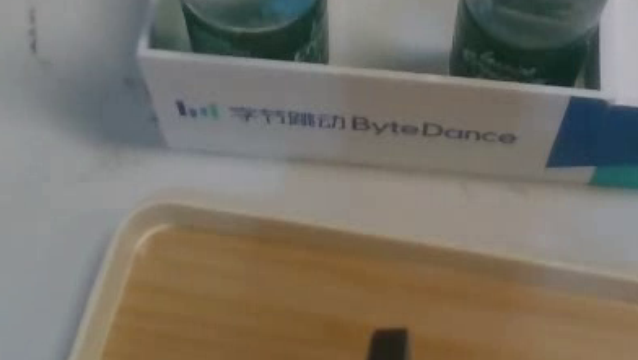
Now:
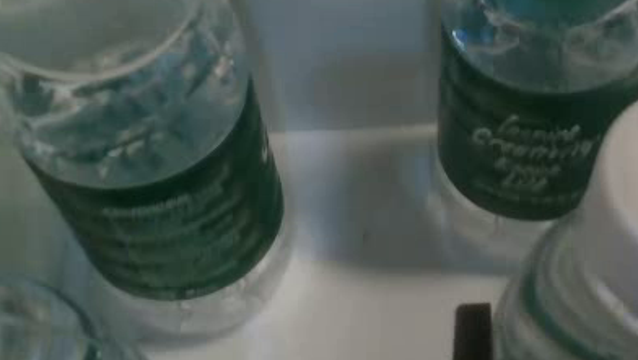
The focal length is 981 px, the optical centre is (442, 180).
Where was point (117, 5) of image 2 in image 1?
out of view
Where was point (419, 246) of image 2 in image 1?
out of view
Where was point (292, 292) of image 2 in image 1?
out of view
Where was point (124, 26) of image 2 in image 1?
out of view
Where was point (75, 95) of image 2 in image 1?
out of view
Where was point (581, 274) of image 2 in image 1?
out of view
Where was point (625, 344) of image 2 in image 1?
out of view
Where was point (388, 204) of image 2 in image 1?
out of view
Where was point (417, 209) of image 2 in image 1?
out of view
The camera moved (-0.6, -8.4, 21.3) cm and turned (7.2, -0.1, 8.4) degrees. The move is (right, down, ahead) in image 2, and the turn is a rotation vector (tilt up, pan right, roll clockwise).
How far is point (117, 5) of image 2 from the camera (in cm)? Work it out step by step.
In image 1: out of view, so can't triangulate
Estimated depth ~ 20.4 cm
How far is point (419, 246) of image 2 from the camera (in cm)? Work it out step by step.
In image 1: out of view, so can't triangulate
Estimated depth ~ 33.7 cm
